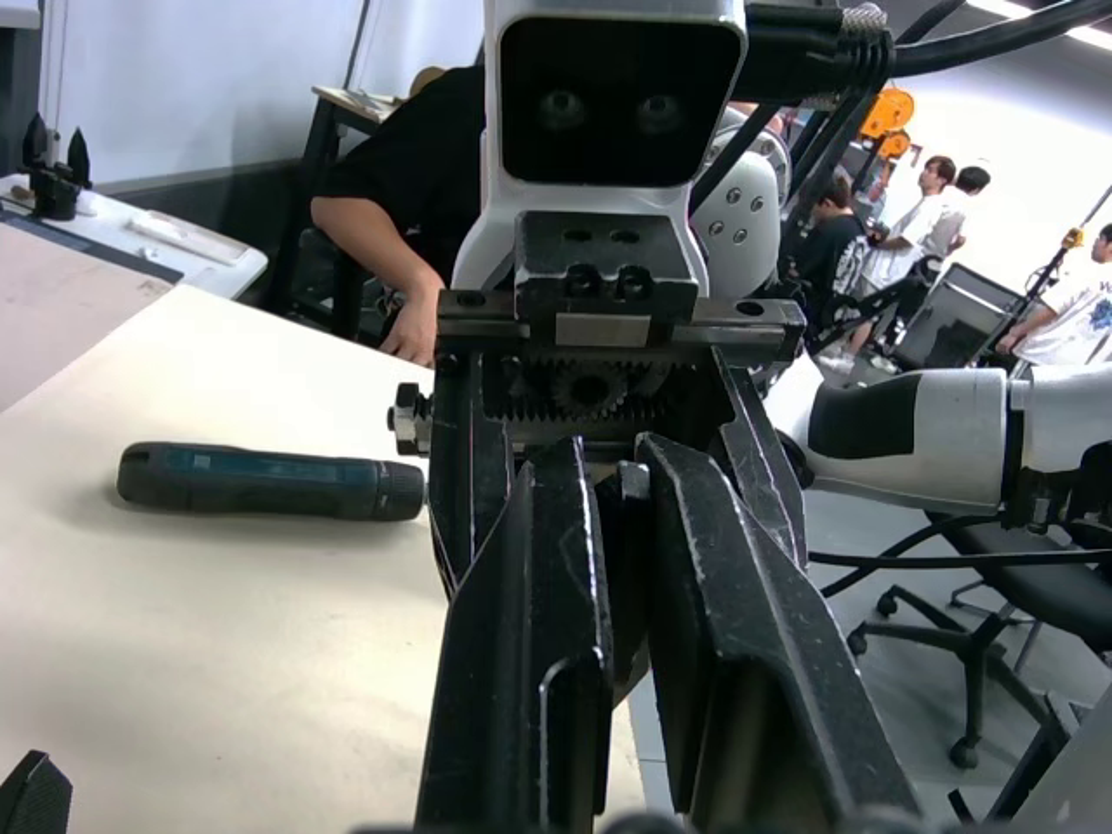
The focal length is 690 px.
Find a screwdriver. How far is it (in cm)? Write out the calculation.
Pixel: (167, 476)
Edges: (268, 512), (272, 453)
Apparent size = √((272 - 268)² + (512 - 453)²) = 59 px
Actual size ≈ 3.4 cm
Distance from the camera = focal length · actual size / apparent size = 690 · 3.4 / 59 = 39.8 cm
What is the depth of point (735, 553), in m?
0.066
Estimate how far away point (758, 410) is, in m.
0.128
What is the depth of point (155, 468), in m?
0.367
